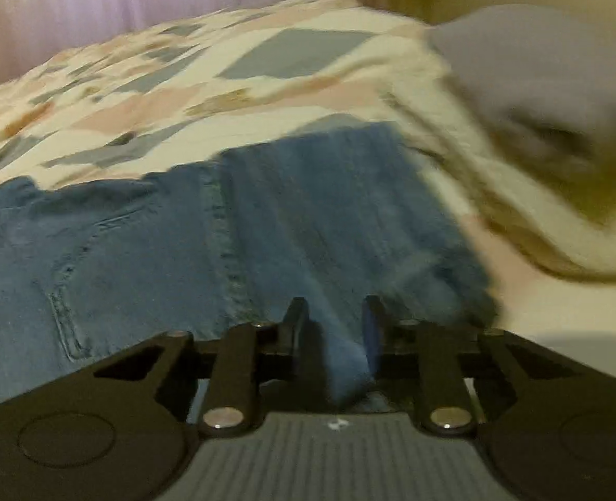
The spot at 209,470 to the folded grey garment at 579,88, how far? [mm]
231 mm.
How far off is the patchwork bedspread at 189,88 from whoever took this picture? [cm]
49.1 cm.
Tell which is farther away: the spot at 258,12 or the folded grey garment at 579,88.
The spot at 258,12.
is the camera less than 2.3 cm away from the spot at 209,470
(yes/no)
No.
